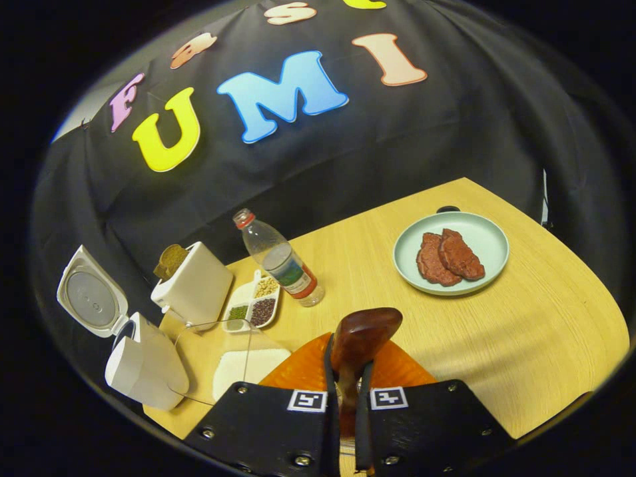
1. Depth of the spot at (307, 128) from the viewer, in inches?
About 21.3 in.
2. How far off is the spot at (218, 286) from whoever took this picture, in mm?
About 521 mm.
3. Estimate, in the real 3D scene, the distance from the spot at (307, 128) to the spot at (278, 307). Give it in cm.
About 53.2 cm.
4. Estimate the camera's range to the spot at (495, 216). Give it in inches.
About 12.3 in.
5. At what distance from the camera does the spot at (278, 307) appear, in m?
About 0.415 m.
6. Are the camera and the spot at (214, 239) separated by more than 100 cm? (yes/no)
No.
